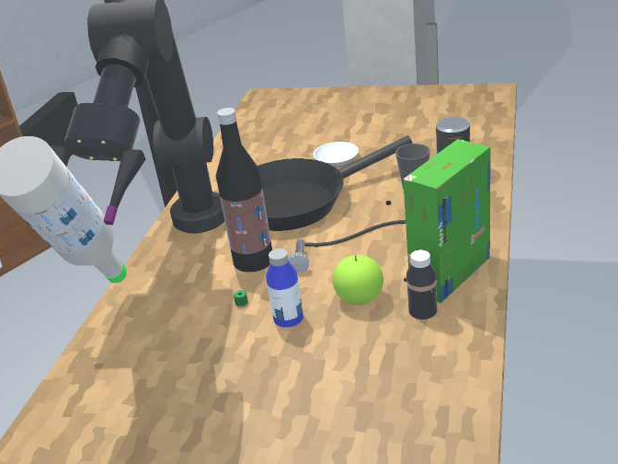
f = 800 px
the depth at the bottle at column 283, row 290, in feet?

~4.2 ft

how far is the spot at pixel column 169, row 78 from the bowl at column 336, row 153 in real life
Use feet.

~1.7 ft

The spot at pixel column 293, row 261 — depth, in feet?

~4.7 ft

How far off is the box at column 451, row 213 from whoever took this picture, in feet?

~4.1 ft

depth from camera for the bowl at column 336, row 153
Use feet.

~5.9 ft

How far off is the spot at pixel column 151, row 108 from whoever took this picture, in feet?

~9.1 ft

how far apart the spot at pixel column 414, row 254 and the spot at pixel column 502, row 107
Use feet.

~2.6 ft

